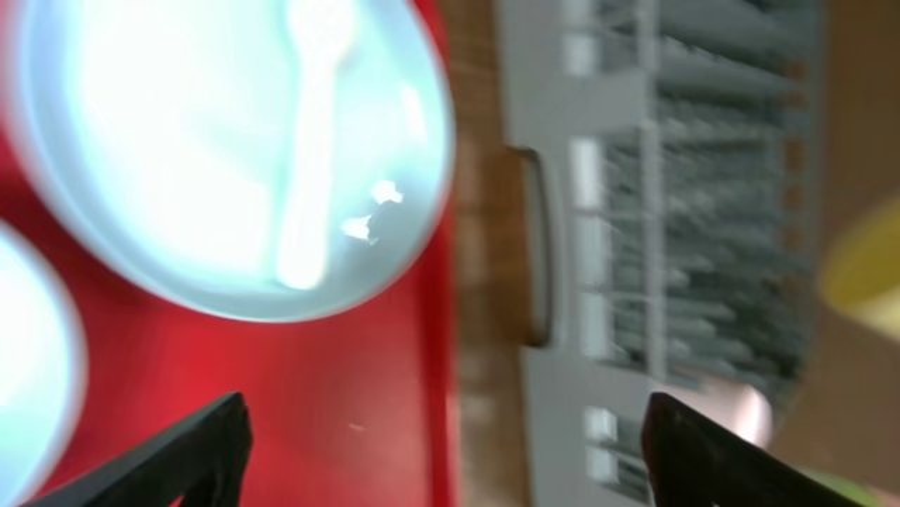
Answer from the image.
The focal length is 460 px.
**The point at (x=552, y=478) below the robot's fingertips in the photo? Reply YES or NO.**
YES.

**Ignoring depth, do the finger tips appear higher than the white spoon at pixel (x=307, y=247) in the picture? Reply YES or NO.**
NO.

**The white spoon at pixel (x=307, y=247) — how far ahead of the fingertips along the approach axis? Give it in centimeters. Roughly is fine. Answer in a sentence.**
For the fingertips to be even with the white spoon at pixel (x=307, y=247), the arm must advance 13 cm.

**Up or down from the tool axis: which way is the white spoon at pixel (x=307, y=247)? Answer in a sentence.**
In the gripper's frame, the vertical direction toward the white spoon at pixel (x=307, y=247) is down.

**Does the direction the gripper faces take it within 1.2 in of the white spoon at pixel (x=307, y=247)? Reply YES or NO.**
NO

